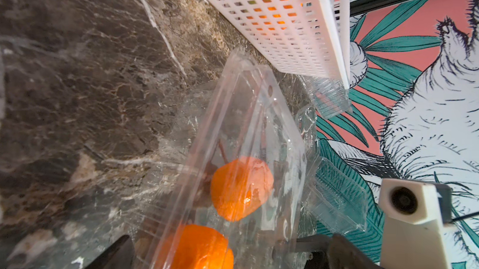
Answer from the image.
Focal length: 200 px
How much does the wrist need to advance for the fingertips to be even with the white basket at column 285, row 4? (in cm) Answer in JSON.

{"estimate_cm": 11.9}

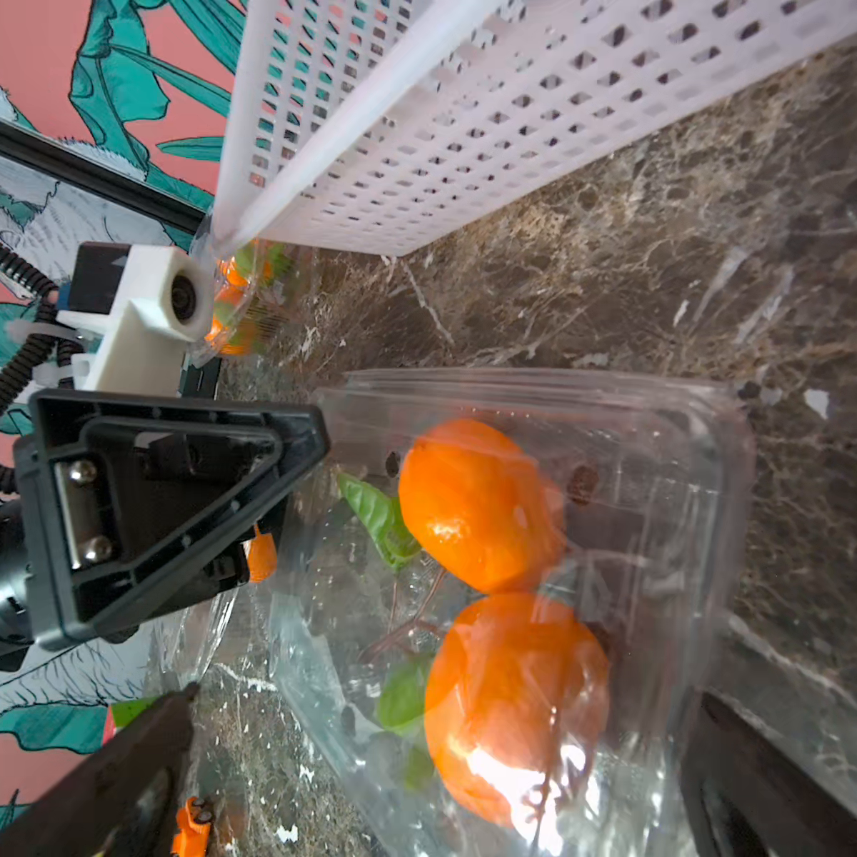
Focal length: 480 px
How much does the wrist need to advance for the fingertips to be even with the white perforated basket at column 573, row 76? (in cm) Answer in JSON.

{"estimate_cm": 10.8}

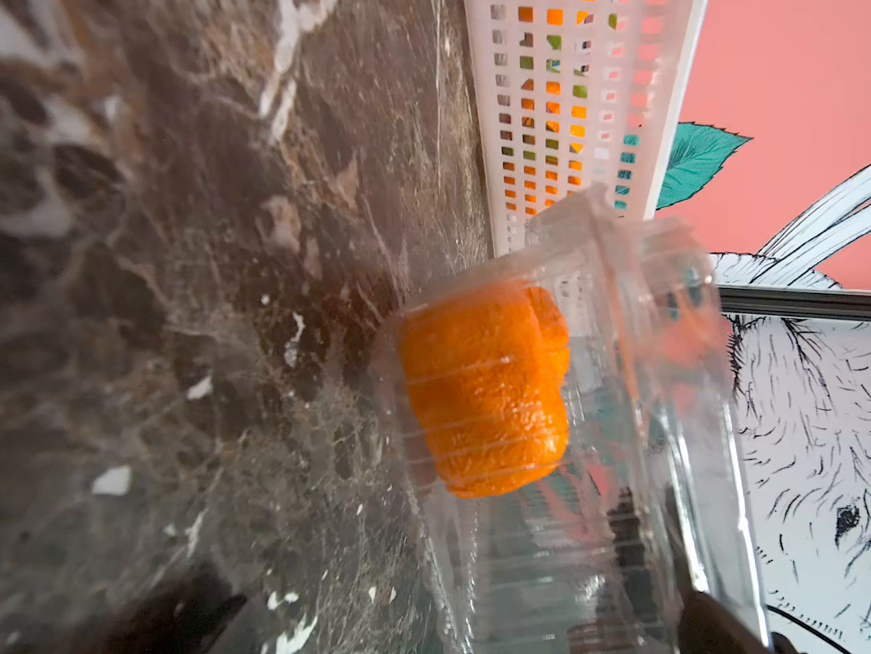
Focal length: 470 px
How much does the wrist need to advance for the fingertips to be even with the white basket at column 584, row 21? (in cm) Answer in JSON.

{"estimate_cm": 18.5}

